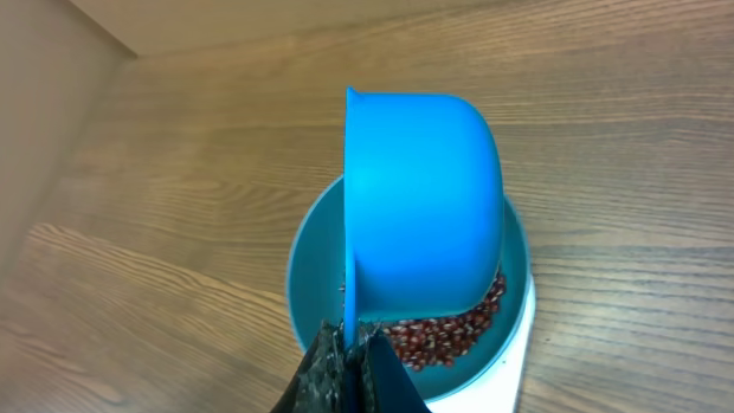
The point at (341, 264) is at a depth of 324 mm.
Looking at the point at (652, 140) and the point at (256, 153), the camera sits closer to the point at (652, 140).
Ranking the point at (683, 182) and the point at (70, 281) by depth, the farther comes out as the point at (70, 281).
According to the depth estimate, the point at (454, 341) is 268 mm from the camera.
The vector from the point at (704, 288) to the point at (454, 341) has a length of 171 mm.
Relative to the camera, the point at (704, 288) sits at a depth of 258 mm.
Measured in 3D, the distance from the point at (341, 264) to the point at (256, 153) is 255 mm.
